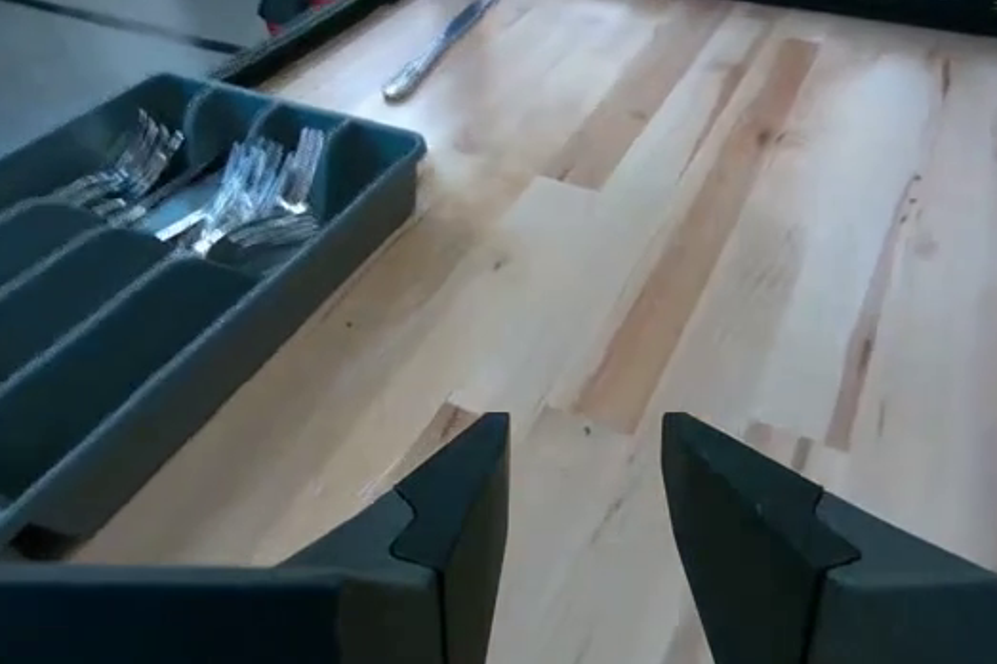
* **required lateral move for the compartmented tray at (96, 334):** left
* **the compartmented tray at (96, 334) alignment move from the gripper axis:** 0.208m to the left and 0.040m down
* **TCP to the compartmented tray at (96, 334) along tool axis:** 0.163m
